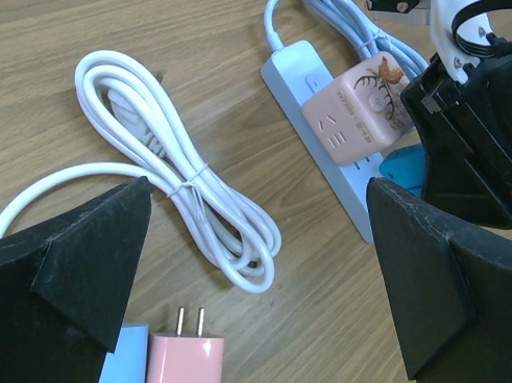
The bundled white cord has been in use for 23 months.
The gripper tips — how far from the pale blue power strip located at 297,78? In cm, please. Use a full sentence.
The pale blue power strip located at 297,78 is located 18.2 centimeters from the end effector's fingertips.
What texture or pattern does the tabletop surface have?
It has a brown wood-grain pattern.
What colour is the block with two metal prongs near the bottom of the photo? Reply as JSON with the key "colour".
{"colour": "pink"}
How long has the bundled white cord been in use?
23 months
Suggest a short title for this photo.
Cords and Plugs on a Table
